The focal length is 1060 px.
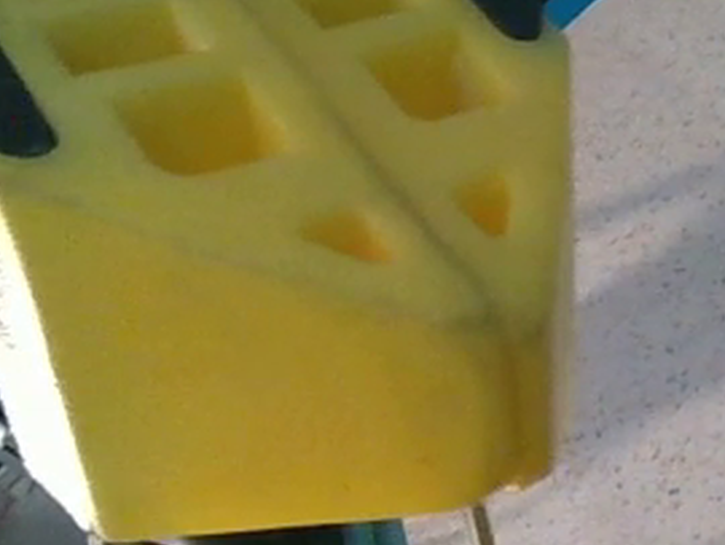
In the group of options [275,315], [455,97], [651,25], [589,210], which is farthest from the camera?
[651,25]

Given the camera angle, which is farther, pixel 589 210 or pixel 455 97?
pixel 589 210

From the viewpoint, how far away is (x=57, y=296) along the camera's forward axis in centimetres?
7.5

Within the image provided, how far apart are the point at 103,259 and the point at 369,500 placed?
0.082ft

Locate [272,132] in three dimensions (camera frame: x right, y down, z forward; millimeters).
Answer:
(-6, -10, 81)

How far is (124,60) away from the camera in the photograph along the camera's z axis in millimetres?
88

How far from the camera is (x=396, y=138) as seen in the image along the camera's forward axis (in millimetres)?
81

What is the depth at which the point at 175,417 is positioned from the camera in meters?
0.08

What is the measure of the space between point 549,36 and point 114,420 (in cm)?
4.8

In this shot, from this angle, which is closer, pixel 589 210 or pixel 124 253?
pixel 124 253

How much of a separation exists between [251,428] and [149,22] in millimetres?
35

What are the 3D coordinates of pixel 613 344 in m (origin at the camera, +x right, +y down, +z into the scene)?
(0.109, 0.031, 0.444)

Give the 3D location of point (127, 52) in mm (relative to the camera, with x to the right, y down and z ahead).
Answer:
(-18, -17, 88)

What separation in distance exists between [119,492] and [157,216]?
0.02 meters

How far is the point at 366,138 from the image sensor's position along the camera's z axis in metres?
0.08

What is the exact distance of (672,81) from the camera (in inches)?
21.36

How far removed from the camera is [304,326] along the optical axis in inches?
2.78

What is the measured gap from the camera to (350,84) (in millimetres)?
85

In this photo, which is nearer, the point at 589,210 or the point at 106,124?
the point at 106,124

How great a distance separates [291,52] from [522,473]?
3.8 cm

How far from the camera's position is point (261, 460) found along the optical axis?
0.254ft

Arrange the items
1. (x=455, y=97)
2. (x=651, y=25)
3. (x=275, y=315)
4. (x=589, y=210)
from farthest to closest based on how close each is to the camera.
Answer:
(x=651, y=25) → (x=589, y=210) → (x=455, y=97) → (x=275, y=315)
